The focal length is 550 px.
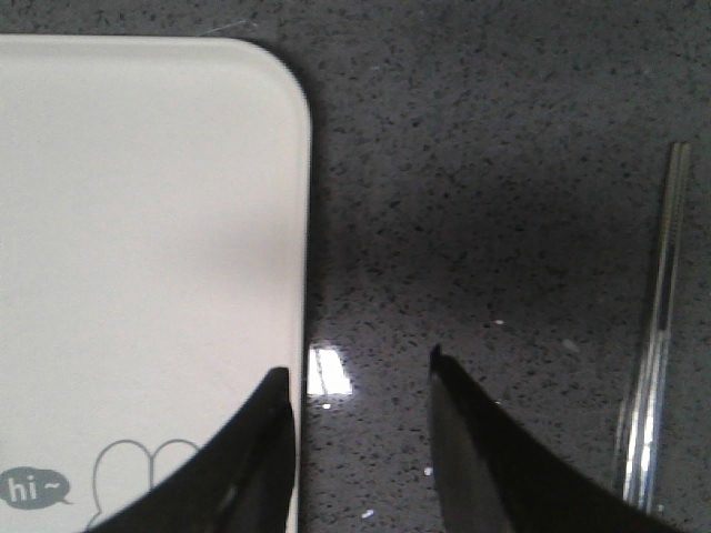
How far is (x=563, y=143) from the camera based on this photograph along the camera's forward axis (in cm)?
22.1

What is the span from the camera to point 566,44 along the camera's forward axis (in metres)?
0.220

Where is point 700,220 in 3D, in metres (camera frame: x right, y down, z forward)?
(0.140, -0.013, 0.222)

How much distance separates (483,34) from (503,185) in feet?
0.199

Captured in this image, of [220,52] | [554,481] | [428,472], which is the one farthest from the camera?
[428,472]

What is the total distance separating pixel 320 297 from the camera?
0.226m

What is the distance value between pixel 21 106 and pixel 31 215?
44 millimetres

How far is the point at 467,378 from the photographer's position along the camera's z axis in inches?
4.08

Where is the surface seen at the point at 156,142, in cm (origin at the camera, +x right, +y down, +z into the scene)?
(-7.9, -4.5, 22.2)

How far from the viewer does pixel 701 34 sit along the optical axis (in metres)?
0.218

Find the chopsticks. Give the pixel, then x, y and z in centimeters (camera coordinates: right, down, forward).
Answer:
(657, 332), at (12.4, 3.2, 22.4)

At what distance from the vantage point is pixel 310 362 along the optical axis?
227mm

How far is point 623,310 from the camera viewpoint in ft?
0.736

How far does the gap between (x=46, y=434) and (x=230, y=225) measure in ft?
0.381

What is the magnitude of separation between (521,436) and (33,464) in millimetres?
224

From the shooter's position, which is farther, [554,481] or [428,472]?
[428,472]

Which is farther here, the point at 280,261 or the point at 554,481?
the point at 280,261

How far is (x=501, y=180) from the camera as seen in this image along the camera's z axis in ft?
0.730
